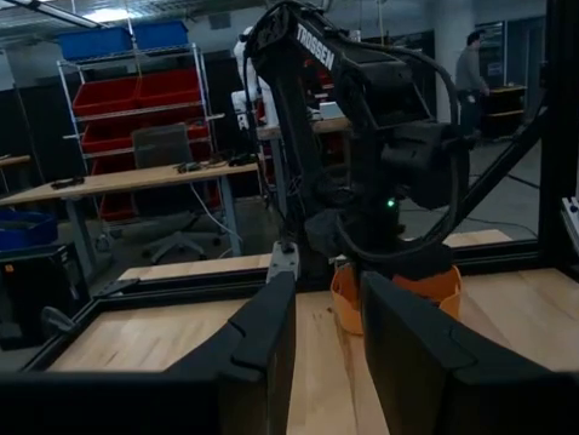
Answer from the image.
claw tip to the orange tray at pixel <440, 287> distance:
43.5 cm
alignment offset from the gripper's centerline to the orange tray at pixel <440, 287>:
right by 18.2 cm, down by 19.5 cm
